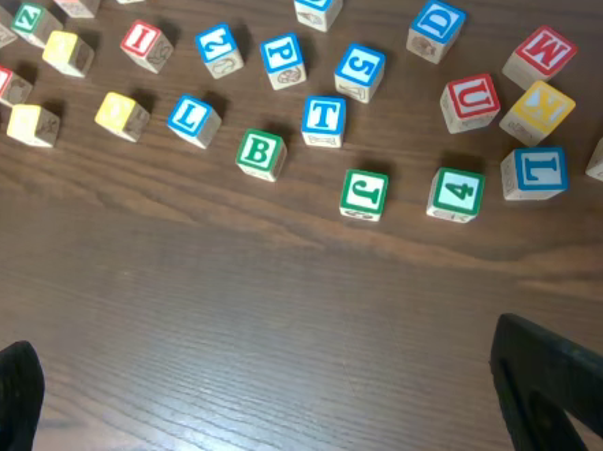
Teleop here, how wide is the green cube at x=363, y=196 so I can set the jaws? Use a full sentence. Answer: Side to side, the width of the green cube at x=363, y=196 is about 1.2 inches.
